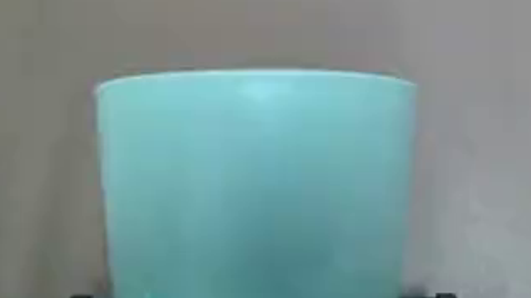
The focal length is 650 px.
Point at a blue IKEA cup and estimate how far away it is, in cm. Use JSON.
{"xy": [255, 184], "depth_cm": 11.6}
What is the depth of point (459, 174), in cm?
17.9
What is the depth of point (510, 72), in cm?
18.6
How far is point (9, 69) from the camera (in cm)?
19.2
